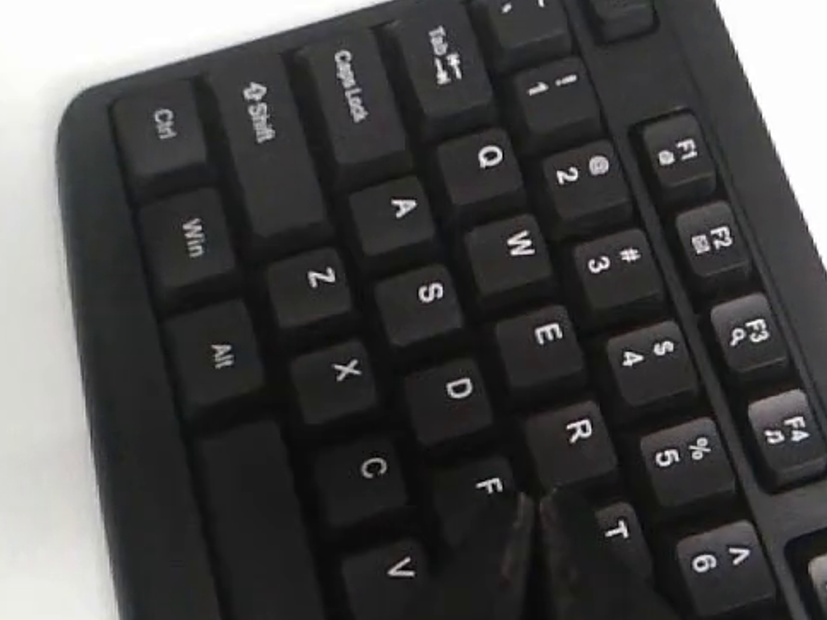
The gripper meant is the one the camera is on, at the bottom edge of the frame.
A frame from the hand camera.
Operator: Is the keyboard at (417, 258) right of the gripper or left of it?
Robot: left
Operator: Along the gripper's axis, how far is the keyboard ahead of the jaws, in metres? Number only.
Robot: 0.059
Operator: What vertical jog, in the tool frame, puts the fingertips in line with the keyboard, in metres? Number only. Use signs: + is down.
Robot: -0.036
